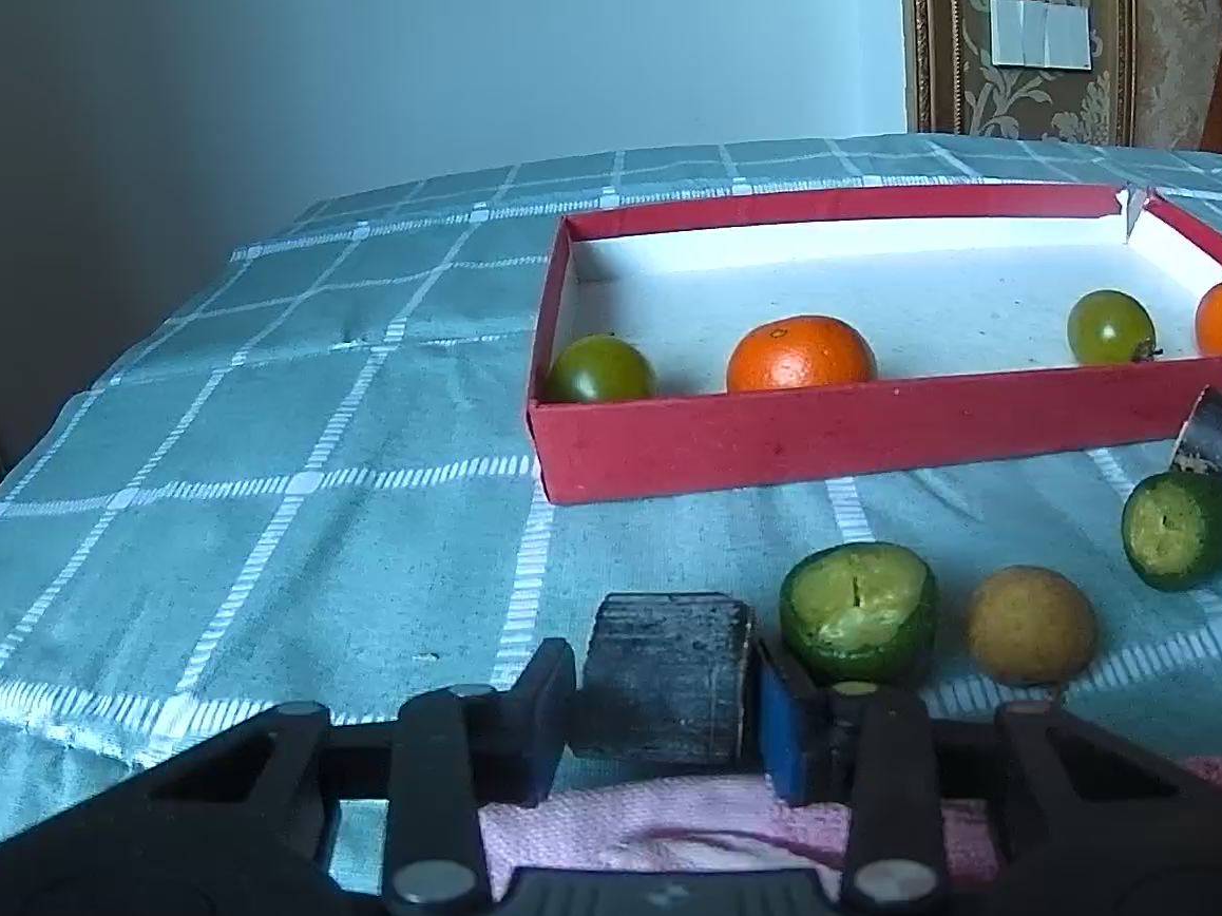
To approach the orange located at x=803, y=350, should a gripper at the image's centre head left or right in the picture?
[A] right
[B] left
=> [A] right
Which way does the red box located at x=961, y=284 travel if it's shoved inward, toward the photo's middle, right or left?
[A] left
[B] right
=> [A] left
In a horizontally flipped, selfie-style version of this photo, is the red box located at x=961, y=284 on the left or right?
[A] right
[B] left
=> [B] left
